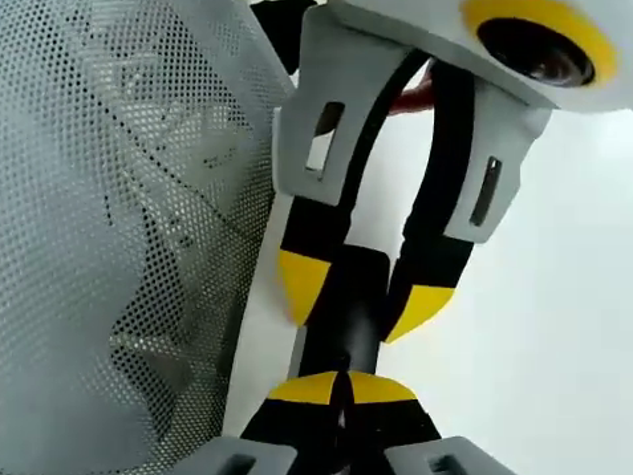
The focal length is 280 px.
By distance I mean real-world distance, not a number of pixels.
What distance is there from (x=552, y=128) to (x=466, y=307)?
272 mm

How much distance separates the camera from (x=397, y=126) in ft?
0.680

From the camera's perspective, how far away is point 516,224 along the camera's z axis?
17.2cm

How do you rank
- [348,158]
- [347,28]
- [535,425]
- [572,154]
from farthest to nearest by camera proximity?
[572,154]
[535,425]
[348,158]
[347,28]

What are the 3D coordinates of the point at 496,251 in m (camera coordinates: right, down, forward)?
(0.124, 0.009, 0.164)

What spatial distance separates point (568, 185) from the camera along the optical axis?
0.628ft

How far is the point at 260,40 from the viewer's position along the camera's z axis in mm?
160

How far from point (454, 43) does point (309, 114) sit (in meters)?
0.047

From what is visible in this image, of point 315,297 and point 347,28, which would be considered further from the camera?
point 315,297

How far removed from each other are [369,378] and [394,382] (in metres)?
0.010

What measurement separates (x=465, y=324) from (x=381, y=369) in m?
0.058

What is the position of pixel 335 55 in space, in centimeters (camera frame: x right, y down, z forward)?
(0.4, -5.2, 6.7)

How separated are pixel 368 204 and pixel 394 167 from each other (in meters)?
0.039

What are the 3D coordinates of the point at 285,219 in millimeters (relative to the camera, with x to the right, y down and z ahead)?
(-19, -11, 172)

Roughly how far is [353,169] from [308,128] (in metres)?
0.020

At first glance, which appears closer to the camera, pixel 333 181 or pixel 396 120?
pixel 333 181

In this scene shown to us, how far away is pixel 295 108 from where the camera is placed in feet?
0.259

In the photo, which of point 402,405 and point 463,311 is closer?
point 402,405

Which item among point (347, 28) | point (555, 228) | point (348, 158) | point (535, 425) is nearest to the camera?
point (347, 28)

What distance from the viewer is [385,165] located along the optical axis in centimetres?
19.1

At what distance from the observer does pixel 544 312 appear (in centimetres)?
14.4

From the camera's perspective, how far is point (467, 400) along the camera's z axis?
0.414 feet

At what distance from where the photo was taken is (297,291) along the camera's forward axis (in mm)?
121
